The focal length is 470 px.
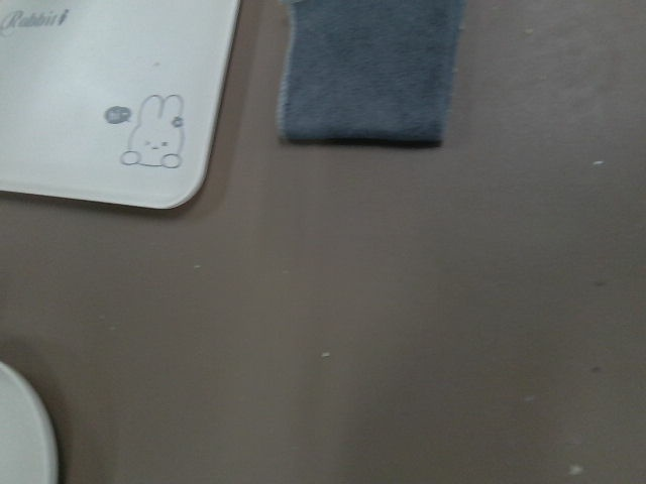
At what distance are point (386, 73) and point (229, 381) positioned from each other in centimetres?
25.1

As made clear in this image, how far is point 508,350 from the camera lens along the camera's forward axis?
11.49 inches

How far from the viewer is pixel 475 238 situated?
308 mm

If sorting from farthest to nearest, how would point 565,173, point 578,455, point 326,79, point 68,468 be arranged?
point 68,468
point 326,79
point 565,173
point 578,455

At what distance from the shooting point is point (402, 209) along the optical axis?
0.325 meters

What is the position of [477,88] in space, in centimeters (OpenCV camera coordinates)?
(10.6, -10.5, 32.2)

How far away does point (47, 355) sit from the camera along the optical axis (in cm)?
39.4

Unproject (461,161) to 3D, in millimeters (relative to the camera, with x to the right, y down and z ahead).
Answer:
(94, -54, 318)

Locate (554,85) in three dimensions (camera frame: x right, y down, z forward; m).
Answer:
(0.152, -0.103, 0.307)

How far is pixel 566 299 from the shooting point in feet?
0.939

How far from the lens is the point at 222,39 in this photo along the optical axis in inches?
15.27

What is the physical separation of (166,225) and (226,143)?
0.272 feet

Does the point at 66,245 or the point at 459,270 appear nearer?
the point at 459,270

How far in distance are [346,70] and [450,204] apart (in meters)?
0.125

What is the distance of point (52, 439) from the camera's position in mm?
360

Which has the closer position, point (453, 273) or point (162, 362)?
point (453, 273)

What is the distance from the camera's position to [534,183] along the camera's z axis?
0.302 m

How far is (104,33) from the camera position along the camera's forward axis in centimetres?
42.9

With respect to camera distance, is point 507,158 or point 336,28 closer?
point 507,158

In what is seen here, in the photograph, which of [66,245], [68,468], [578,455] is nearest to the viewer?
[578,455]

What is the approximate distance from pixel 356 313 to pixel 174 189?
0.181 m

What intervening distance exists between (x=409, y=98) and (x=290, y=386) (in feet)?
0.718

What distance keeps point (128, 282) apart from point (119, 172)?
95 mm
